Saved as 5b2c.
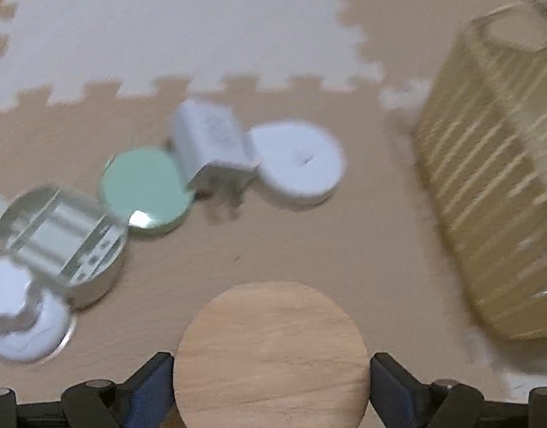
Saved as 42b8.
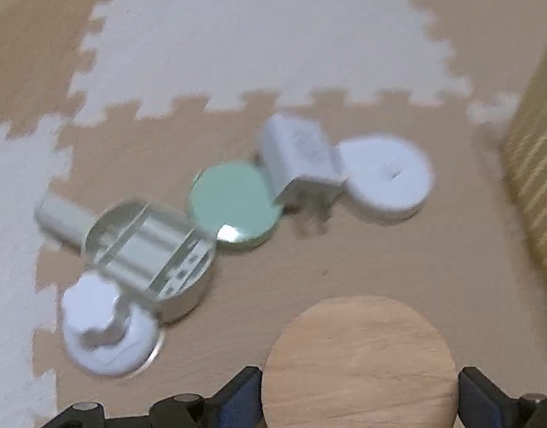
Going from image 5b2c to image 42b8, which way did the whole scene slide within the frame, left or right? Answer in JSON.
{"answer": "right"}
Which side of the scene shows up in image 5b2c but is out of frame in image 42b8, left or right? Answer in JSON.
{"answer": "right"}
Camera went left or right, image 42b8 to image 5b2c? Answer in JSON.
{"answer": "right"}
